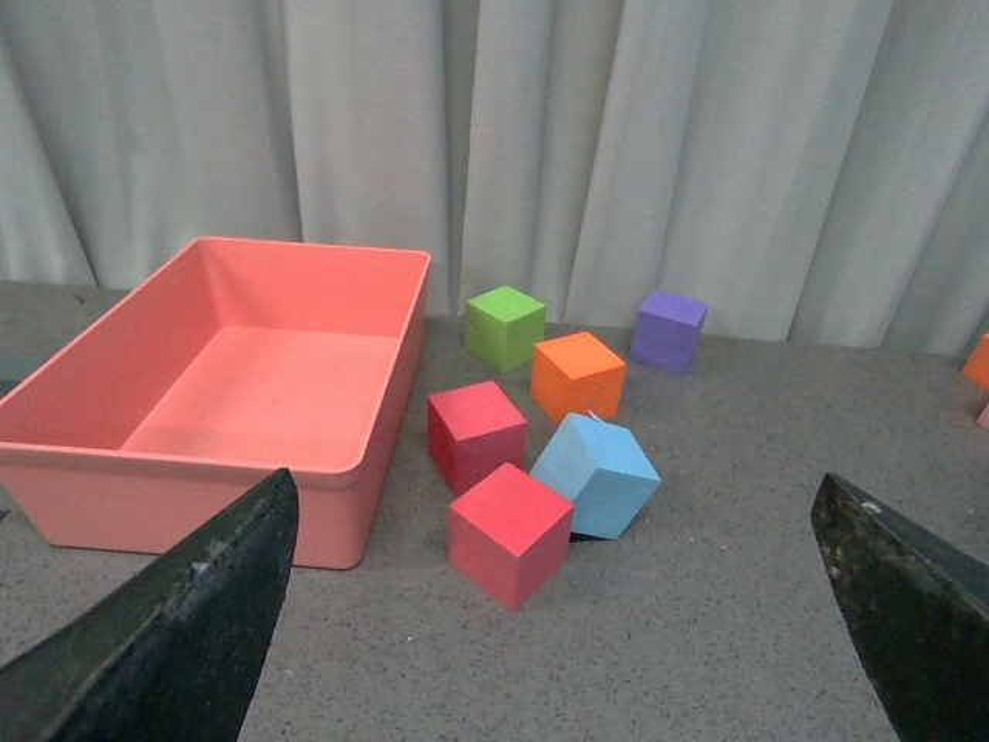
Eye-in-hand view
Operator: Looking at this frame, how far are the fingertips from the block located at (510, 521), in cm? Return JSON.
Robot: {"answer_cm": 29.8}
